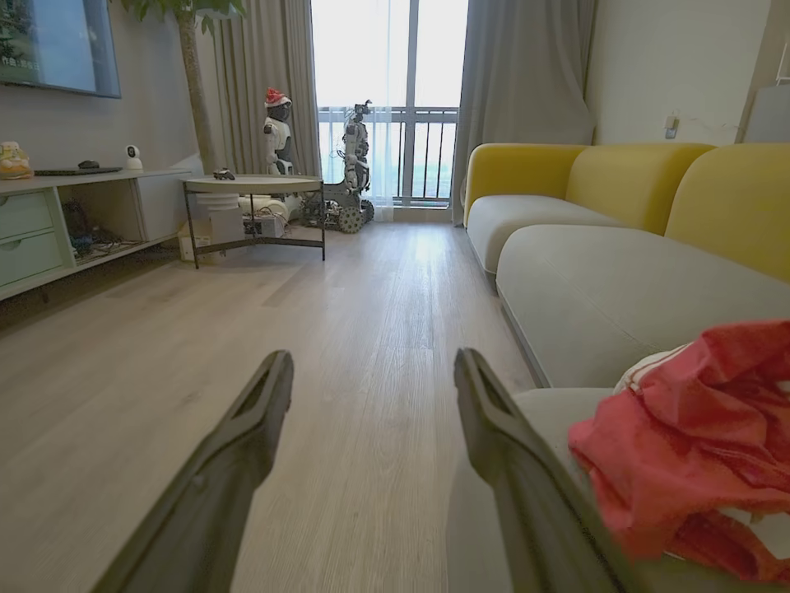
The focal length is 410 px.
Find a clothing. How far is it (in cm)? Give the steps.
Location: (709, 450)
Opposite edges: (702, 563), (730, 325)
Size in the image = sqrt((730 - 702)**2 + (563 - 325)**2) = 240 px
Physical size ~ 15.0 cm
Distance from the camera = focal length * physical size / size in the image = 410 * 15.0 / 240 = 25.6 cm
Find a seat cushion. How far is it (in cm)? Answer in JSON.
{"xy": [500, 212], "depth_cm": 196.6}
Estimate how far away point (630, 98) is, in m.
2.576
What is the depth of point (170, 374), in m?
1.227
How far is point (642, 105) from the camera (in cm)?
242.2
